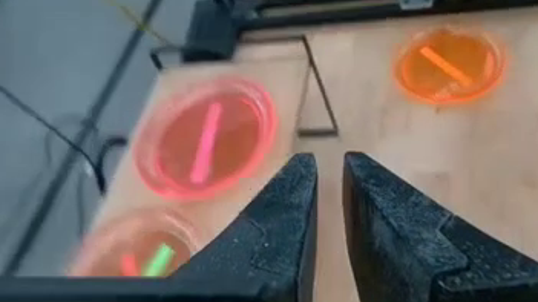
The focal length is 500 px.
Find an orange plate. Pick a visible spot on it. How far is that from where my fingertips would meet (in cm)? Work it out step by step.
Where the fingertips would meet: at (338, 178), depth ≈ 11.0 cm
Orange plate: at (449, 65), depth ≈ 69.8 cm
Ahead = object depth − fingertip depth = 69.8 − 11.0 = 58.8 cm
Right of the fingertips ≈ 21.1 cm
Down from the fingertips ≈ -5.6 cm
Total distance = √(ahead² + right² + down²) = √(58.8² + 21.1² + (-5.6)²) = 62.7 cm
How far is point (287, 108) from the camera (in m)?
0.531
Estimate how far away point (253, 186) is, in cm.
47.5
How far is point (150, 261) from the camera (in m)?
0.448
